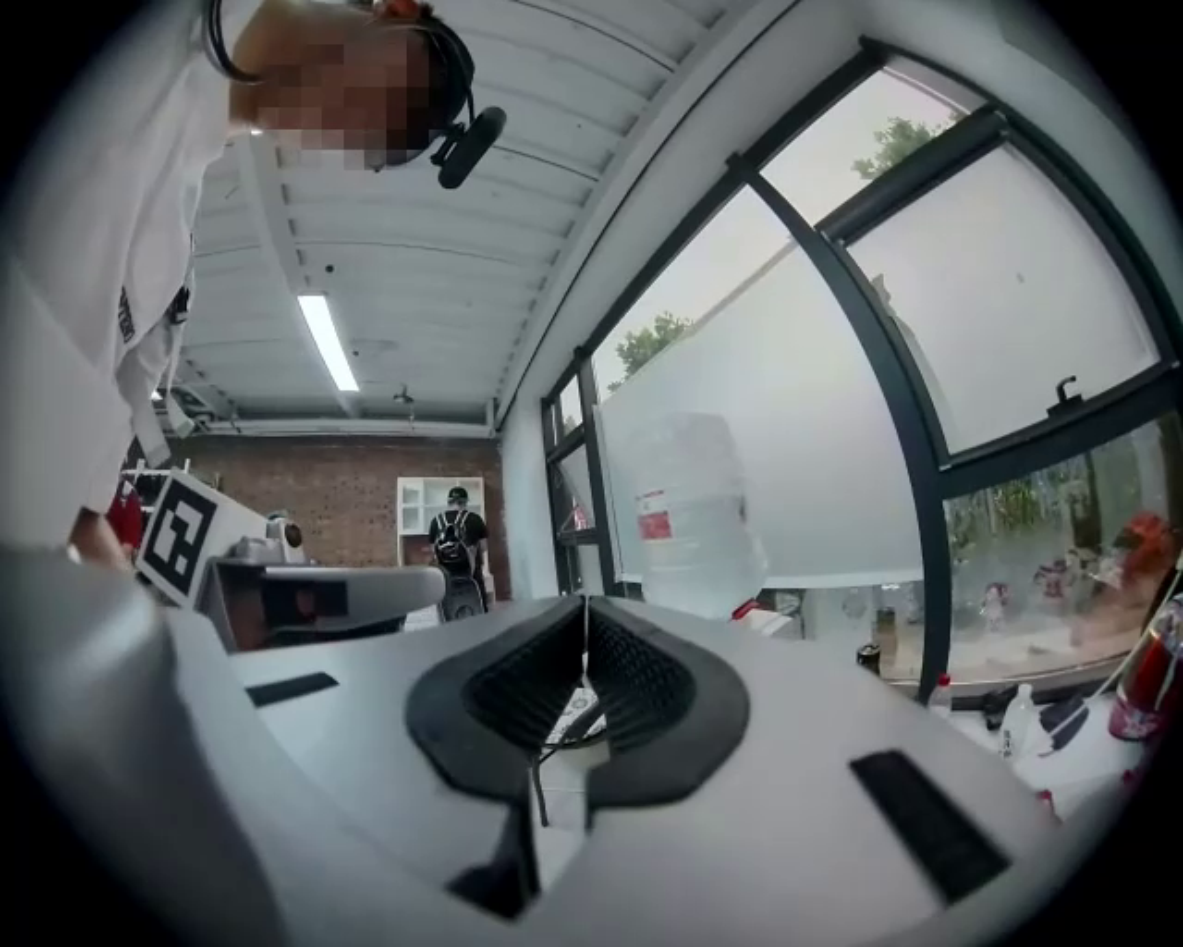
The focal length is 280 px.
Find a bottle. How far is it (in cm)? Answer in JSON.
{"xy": [695, 526], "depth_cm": 52.0}
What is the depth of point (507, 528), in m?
3.520
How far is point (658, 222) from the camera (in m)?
1.201
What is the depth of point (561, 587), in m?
2.596
